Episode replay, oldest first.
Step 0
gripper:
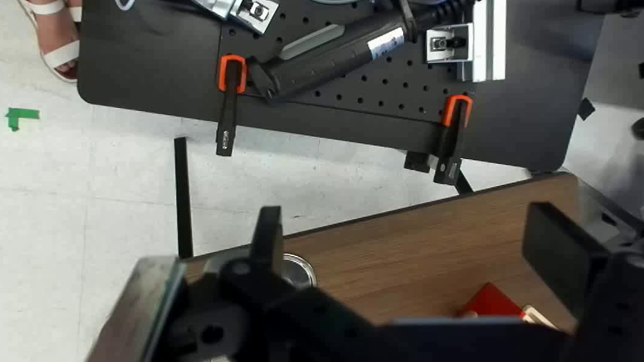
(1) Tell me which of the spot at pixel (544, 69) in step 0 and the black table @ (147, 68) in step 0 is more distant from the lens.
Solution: The spot at pixel (544, 69) in step 0
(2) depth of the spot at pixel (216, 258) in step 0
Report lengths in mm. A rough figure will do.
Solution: 582 mm
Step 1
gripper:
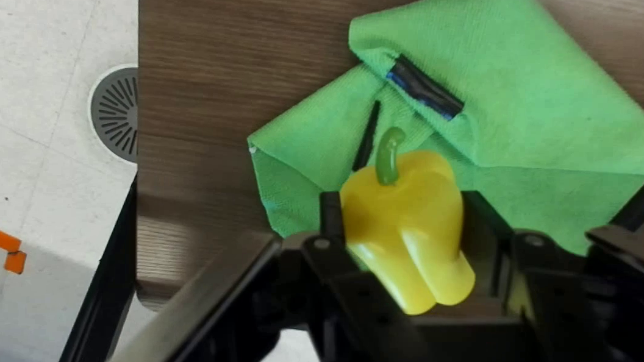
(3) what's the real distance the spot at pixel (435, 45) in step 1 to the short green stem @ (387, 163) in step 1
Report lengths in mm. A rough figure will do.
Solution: 130 mm
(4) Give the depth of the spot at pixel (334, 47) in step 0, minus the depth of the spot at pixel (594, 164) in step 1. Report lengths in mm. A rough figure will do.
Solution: 158 mm
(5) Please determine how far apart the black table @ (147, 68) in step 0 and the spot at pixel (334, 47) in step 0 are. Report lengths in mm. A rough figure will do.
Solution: 202 mm
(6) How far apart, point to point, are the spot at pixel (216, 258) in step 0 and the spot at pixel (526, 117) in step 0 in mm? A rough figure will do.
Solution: 439 mm
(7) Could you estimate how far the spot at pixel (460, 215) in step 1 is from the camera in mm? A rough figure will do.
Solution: 156 mm
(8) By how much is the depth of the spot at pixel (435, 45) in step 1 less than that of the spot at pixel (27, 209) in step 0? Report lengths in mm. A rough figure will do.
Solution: 967 mm
